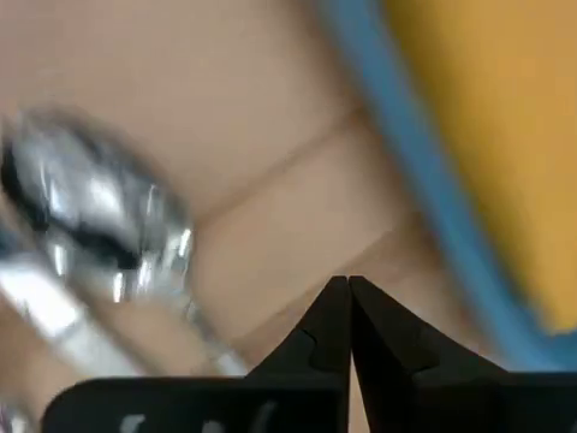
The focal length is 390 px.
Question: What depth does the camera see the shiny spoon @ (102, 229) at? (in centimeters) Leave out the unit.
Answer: 12.8

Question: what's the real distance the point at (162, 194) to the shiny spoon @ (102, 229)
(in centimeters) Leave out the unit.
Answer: 2.2

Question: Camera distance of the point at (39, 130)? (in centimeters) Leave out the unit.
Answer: 12.4

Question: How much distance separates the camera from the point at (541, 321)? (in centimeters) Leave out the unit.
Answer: 14.6

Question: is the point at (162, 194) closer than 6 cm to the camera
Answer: no

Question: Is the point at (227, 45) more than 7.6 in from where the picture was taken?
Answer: no

